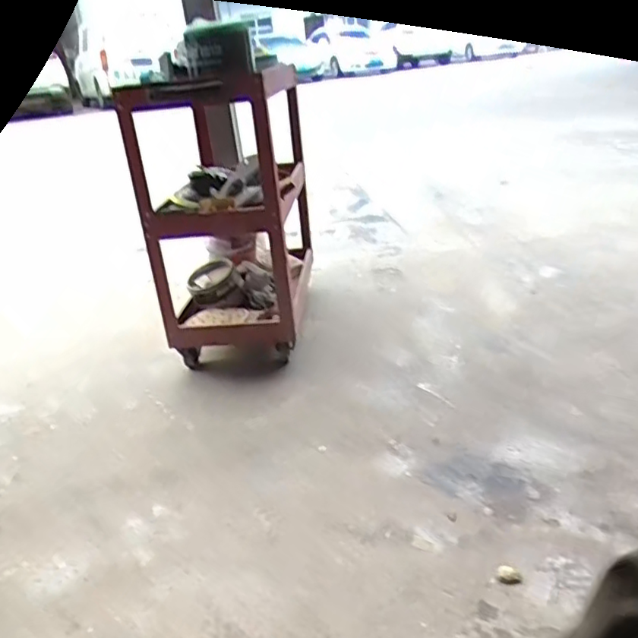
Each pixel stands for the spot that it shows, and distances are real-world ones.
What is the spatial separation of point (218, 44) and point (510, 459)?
975 mm

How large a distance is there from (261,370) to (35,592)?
0.74 meters

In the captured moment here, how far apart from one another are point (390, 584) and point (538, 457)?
0.41 metres

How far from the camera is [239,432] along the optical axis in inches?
52.18

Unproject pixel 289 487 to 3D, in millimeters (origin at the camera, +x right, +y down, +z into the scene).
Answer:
(-54, 309, 1104)

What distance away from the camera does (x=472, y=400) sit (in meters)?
1.34

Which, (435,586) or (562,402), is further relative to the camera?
(562,402)

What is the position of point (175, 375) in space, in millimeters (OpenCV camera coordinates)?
(-373, 147, 1555)

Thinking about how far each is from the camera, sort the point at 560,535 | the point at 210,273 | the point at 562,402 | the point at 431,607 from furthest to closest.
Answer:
1. the point at 210,273
2. the point at 562,402
3. the point at 560,535
4. the point at 431,607

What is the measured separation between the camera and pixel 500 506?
1.05 metres

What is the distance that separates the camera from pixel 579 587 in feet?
2.89

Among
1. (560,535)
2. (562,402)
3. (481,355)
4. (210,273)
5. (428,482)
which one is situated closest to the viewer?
(560,535)

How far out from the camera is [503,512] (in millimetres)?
1037

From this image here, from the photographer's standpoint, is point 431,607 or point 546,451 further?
point 546,451

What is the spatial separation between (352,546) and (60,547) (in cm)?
50.6

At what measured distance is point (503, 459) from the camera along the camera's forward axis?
115.9cm

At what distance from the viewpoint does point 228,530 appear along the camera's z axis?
103.6 cm

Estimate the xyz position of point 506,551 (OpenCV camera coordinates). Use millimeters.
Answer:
(299, 370, 954)

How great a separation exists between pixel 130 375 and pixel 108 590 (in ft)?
2.23

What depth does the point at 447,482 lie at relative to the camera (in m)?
1.11

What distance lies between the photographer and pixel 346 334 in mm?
1619

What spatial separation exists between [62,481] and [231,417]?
37.7 centimetres

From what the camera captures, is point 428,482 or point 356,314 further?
point 356,314
